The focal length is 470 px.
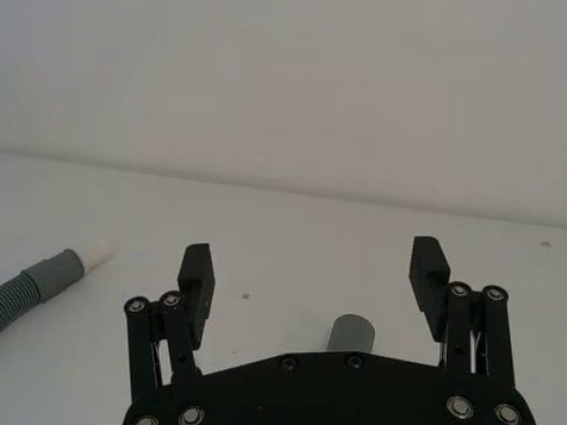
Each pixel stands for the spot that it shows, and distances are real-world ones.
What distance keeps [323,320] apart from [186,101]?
0.212 m

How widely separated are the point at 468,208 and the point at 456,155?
0.053 m

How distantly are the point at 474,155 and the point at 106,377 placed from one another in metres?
0.302

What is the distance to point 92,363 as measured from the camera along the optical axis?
0.888 ft

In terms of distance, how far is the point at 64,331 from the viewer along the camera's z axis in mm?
288

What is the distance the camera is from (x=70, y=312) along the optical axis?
0.300 metres

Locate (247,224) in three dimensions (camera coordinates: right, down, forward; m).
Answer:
(-0.029, 0.009, 0.376)

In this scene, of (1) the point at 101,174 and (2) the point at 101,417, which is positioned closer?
(2) the point at 101,417

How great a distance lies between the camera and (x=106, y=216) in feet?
1.246

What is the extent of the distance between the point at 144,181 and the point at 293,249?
15.8 centimetres

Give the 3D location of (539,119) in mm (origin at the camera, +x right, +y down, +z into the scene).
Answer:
(188, -68, 335)

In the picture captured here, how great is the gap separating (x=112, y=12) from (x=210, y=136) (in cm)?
12.2

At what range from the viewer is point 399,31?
31.8cm

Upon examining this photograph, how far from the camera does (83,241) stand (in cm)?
35.7

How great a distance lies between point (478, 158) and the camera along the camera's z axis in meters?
0.365

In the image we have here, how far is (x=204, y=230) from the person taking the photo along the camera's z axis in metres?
0.369

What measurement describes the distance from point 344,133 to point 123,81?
19.0cm

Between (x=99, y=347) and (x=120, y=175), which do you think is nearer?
(x=99, y=347)

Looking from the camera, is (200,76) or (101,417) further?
(200,76)

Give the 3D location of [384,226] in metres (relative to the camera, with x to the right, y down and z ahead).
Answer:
(0.082, 0.011, 0.381)

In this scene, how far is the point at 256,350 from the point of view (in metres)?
0.282
